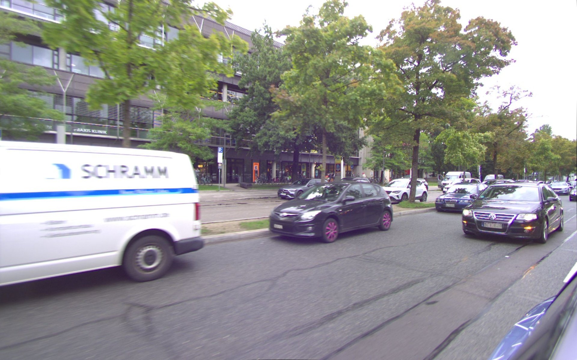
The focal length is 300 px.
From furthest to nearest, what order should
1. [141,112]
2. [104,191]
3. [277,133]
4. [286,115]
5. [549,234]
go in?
[141,112], [277,133], [286,115], [549,234], [104,191]

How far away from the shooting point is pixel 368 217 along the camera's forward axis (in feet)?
27.0

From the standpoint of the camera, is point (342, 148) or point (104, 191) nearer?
point (104, 191)

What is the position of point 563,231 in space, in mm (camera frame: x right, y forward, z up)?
(7908, 8463, -1495)

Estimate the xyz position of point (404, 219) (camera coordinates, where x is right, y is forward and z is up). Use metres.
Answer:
(4.38, 10.93, -1.53)

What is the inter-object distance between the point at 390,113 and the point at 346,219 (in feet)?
30.9

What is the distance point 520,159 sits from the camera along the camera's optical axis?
29.3 metres

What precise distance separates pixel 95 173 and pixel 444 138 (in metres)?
22.3

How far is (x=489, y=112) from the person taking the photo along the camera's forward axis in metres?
23.9

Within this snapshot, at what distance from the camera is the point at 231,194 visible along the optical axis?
2103 centimetres

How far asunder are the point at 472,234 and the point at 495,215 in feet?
2.93

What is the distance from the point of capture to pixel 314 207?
7079mm

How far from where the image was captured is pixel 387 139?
1562 centimetres

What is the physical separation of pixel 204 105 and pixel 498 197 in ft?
26.3

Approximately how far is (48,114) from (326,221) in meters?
17.0

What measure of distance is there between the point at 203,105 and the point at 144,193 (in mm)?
3470

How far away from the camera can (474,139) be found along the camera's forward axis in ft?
68.7

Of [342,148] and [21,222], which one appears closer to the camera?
[21,222]

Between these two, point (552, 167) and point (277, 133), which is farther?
point (552, 167)

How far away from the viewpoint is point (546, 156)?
32.6m

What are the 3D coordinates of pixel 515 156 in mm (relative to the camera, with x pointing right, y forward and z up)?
(22232, 28685, 1843)

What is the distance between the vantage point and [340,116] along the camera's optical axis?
424 inches

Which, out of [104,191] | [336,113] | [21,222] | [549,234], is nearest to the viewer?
[21,222]
